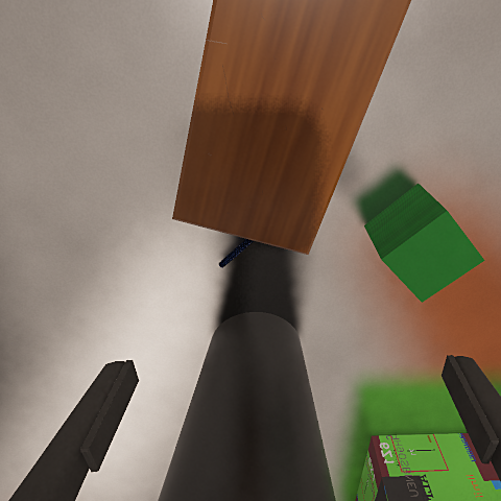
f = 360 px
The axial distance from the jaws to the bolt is 0.063 m.
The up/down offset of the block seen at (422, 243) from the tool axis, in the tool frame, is 0.014 m up.
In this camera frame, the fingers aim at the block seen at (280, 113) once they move up.
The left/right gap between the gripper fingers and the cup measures 0.013 m to the left.
